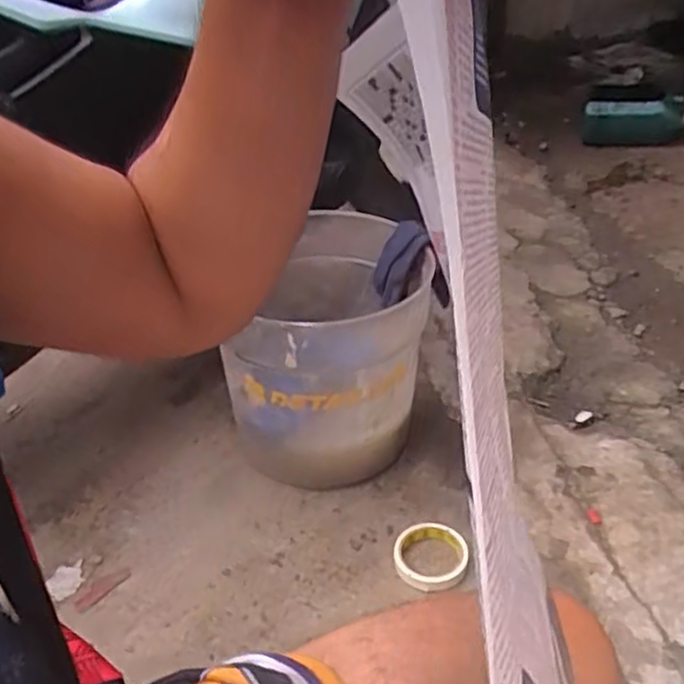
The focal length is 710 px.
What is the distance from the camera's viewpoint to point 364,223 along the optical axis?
103.3 centimetres

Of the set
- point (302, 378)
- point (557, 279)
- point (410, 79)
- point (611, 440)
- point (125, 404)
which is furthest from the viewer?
point (557, 279)

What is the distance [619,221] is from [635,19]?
1077 mm

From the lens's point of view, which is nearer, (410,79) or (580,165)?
(410,79)

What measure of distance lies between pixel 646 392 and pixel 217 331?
0.909 metres

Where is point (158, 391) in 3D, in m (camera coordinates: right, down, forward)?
(-0.318, 0.086, 1.232)

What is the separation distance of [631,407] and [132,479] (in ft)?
2.508

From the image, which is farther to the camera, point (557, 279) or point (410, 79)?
point (557, 279)

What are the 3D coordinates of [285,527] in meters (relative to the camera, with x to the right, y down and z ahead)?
(-0.078, 0.252, 0.968)

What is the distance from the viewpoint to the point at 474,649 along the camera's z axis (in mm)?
488

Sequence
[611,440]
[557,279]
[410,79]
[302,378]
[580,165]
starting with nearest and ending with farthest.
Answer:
[410,79], [302,378], [611,440], [557,279], [580,165]

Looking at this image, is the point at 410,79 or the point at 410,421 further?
the point at 410,421

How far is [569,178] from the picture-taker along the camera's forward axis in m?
1.768

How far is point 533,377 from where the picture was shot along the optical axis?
1.166 m

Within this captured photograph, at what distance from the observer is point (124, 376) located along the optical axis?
4.155ft

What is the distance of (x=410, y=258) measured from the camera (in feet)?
3.236

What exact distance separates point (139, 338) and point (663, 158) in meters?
1.652

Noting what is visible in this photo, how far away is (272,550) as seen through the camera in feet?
3.070

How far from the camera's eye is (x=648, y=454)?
3.310 feet

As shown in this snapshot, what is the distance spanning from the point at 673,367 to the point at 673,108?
2.588 ft

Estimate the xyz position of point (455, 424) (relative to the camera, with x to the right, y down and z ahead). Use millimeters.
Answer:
(174, 126, 1091)

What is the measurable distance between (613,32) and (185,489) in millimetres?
2088

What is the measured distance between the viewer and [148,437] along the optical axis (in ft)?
3.694
